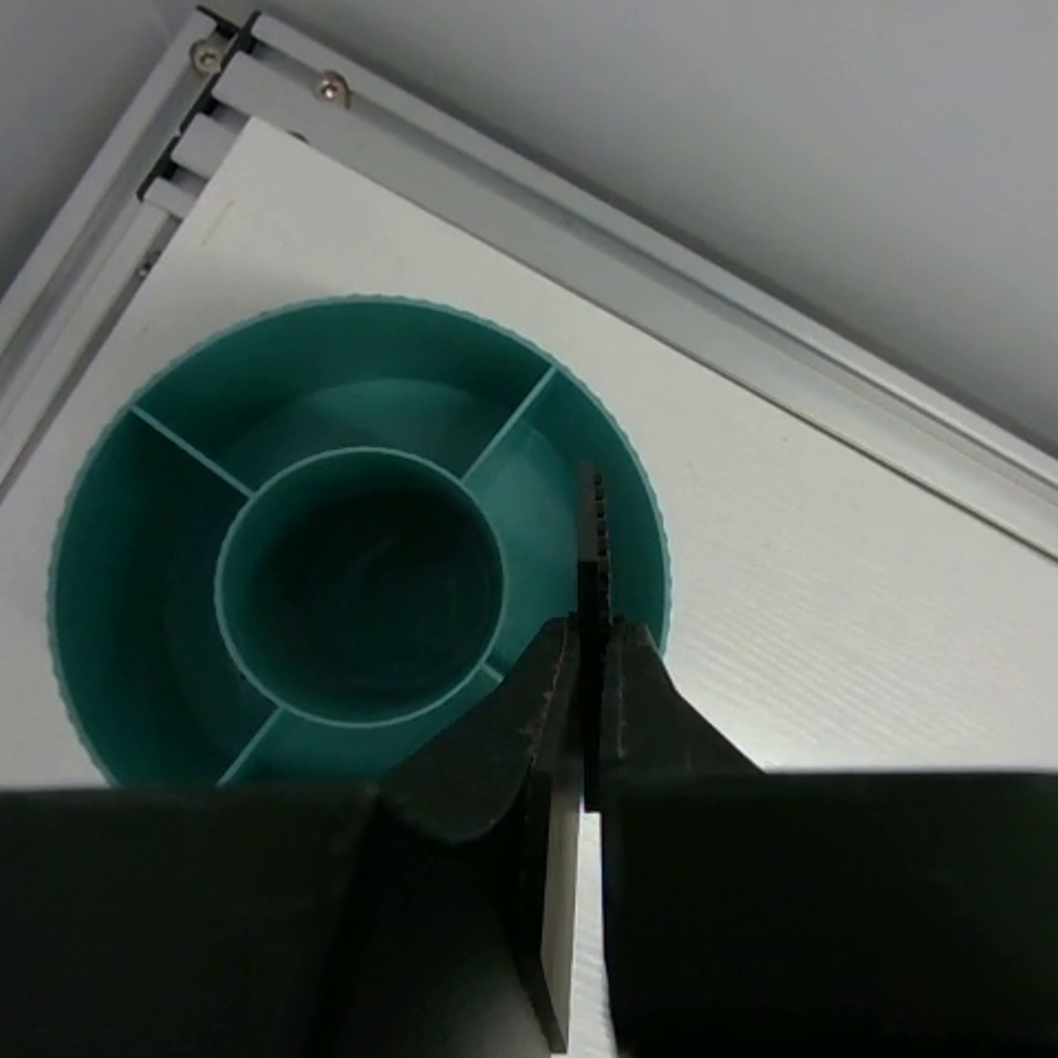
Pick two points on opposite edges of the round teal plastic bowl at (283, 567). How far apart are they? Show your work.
Real size ~ 14.4 cm
Opposite edges: (55, 667), (605, 411)
Size in pixels = sqrt((605 - 55)**2 + (667 - 411)**2) = 607 px
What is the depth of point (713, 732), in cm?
9.3
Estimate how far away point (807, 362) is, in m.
0.360
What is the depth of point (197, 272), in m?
0.302
